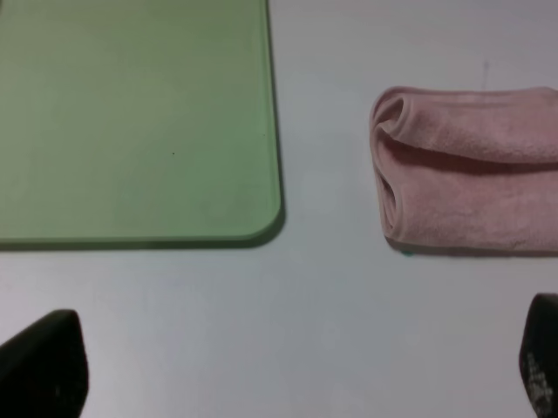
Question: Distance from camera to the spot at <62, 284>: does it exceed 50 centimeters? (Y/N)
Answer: N.

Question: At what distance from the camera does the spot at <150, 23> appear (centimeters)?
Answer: 53.4 centimeters.

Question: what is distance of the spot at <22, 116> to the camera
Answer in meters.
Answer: 0.459 meters.

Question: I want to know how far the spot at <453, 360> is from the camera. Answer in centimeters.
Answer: 37.6 centimeters.

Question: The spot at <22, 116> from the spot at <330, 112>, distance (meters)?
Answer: 0.271 meters.

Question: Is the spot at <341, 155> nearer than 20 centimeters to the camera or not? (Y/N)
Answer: N.

